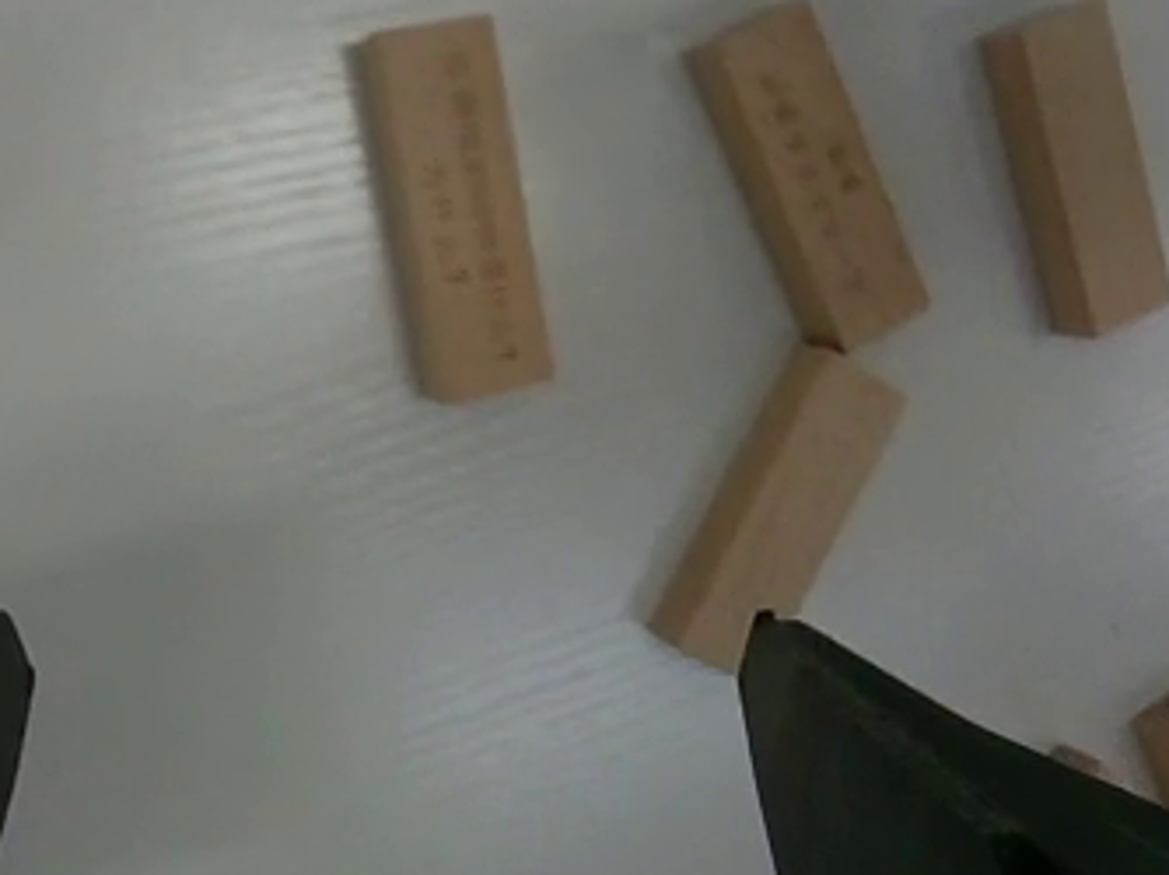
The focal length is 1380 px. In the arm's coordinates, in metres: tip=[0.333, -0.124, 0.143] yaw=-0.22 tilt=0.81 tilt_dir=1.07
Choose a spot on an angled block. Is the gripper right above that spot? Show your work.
Angled block: at (778, 505)
Going straight down, the gripper lands at: (214, 507)
Gap right in the picture ~ 0.123 m
Gap up in the picture ~ -0.004 m
Picture right, in the arm's axes = (cos(yaw), sin(yaw)) = (cos(-0.22), sin(-0.22)) = (0.976, -0.218)
Picture up, in the arm's axes = (-sin(yaw), cos(yaw)) = (0.218, 0.976)
Move = gap right * picture right + gap up * picture up = 0.123 * (0.976, -0.218) + (-0.004) * (0.218, 0.976) = (0.119, -0.031) m
New position = tip + move = (0.333, -0.124) + (0.119, -0.031) = (0.452, -0.155) m
Distance to move = sqrt(0.119**2 + (-0.031)**2) = 0.123 m
Lined up (within 0.02 m)? 0.123 >= 0.02, so no
